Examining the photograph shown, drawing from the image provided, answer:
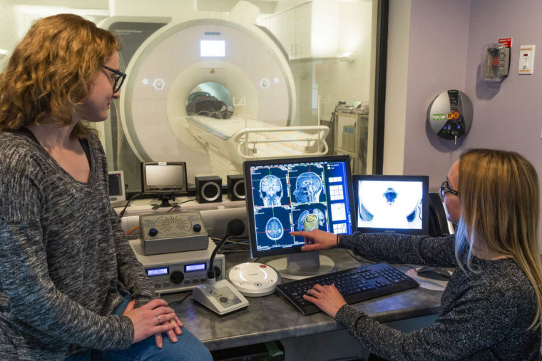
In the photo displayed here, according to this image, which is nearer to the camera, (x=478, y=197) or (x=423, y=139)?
(x=478, y=197)

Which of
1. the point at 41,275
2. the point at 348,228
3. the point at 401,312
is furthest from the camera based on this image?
the point at 348,228

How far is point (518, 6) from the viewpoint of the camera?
1933 mm

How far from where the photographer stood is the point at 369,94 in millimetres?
2376

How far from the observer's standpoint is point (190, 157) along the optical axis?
221 centimetres

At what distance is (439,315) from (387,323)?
0.53 metres

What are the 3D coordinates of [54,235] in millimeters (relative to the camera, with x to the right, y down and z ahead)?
(-484, 124, 1026)

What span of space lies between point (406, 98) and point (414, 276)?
872 millimetres

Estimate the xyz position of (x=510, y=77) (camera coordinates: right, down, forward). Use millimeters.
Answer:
(1002, -433, 2000)

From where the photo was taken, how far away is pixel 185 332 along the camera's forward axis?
1.25m

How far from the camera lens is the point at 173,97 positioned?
2126 millimetres

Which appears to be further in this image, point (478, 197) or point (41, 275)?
point (478, 197)

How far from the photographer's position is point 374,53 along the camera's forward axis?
2.33m

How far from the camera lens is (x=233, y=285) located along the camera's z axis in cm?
158

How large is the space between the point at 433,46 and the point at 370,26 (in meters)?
0.32

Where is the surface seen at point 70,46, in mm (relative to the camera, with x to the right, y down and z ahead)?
(-454, -304, 1030)

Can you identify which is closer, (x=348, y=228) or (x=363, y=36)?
(x=348, y=228)

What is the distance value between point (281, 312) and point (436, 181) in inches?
48.7

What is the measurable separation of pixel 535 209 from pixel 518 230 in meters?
0.07

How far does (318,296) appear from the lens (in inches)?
57.5

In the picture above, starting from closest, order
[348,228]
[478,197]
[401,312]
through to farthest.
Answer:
[478,197]
[401,312]
[348,228]

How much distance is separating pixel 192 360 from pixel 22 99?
2.41 ft

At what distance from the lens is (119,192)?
1976 millimetres
